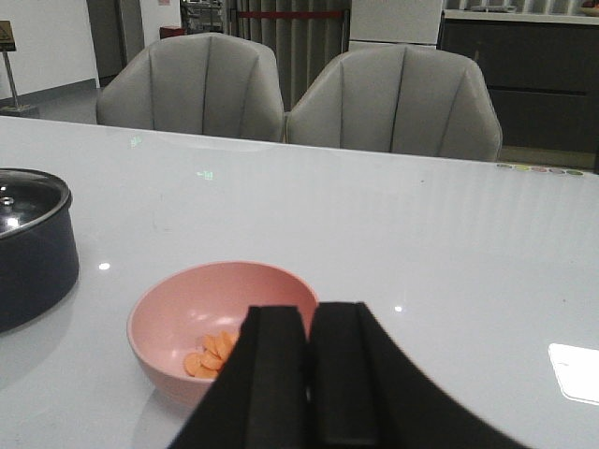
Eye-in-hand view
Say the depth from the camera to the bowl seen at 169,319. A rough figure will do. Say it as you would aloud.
fifteen inches

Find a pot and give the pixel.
33,247

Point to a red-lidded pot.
not in view

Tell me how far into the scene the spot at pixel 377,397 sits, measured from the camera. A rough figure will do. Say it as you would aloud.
three inches

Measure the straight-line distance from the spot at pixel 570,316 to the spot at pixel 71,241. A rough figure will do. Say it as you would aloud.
nineteen inches

